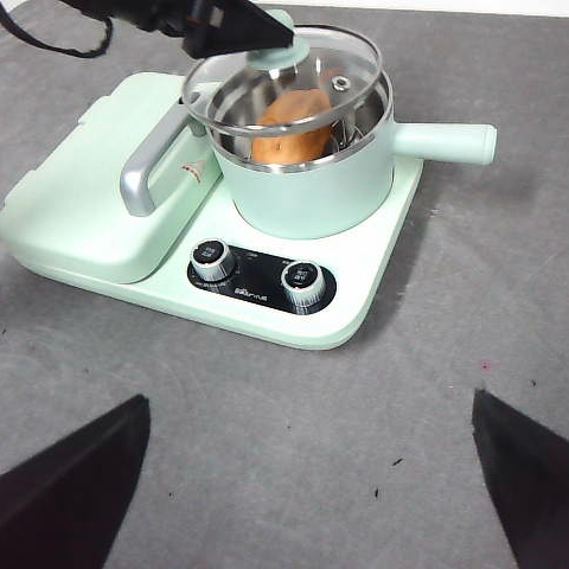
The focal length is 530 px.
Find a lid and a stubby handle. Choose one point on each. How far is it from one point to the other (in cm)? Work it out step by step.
Lid: pixel (228, 91), depth ≈ 44.4 cm
Stubby handle: pixel (447, 142), depth ≈ 42.3 cm
Gap across the image ≈ 18.3 cm
Depth gap = 44.4 - 42.3 = 2.1 cm
Distance = √(gap across the image² + depth gap²) = √(18.3² + 2.1²) = 18.4 cm
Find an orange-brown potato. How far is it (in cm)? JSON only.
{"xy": [302, 147], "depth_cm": 42.9}
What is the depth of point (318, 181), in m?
0.410
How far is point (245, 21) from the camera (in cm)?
38.0
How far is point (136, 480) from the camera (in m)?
0.116
